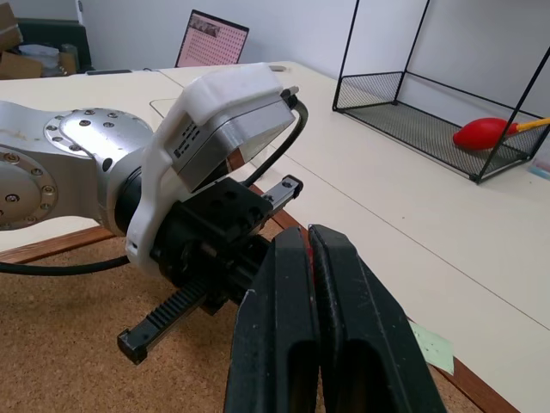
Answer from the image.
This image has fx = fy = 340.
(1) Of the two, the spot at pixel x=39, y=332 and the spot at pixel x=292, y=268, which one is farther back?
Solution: Looks like the spot at pixel x=39, y=332.
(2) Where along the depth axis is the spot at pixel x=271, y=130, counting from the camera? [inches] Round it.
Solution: Maybe 5in.
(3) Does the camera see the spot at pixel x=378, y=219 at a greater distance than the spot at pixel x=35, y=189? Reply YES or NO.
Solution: YES
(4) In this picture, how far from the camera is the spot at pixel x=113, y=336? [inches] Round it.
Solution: Approximately 8in.
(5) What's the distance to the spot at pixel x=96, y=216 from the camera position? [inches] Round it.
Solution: Around 7in.
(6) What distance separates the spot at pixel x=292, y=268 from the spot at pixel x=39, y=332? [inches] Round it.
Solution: 8in
